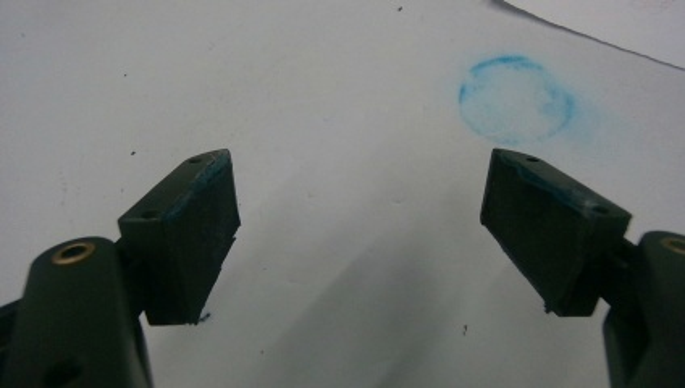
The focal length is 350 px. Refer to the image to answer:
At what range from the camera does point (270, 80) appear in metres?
0.18

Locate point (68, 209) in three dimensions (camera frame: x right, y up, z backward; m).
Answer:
(-0.134, -0.007, -0.170)

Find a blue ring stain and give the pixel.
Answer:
[516,99]

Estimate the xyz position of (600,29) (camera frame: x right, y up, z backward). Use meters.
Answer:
(0.117, 0.075, -0.158)

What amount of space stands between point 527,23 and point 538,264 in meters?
0.14

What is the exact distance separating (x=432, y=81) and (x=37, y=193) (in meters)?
0.21

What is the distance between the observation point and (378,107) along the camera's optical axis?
0.16 metres

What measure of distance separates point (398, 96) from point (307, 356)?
0.383 feet

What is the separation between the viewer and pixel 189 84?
19.5 cm

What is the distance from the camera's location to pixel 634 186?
125 mm

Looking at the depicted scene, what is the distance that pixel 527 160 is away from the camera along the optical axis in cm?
9.2

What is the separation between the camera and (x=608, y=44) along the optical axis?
0.507ft

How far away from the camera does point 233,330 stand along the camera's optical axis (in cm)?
12.8

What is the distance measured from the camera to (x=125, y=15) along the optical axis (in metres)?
0.24

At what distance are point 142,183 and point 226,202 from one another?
93 mm

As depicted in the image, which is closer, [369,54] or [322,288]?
[322,288]

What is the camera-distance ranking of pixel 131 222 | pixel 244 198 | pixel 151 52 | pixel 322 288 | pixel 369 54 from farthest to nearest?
1. pixel 151 52
2. pixel 369 54
3. pixel 244 198
4. pixel 322 288
5. pixel 131 222

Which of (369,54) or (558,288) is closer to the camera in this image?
(558,288)
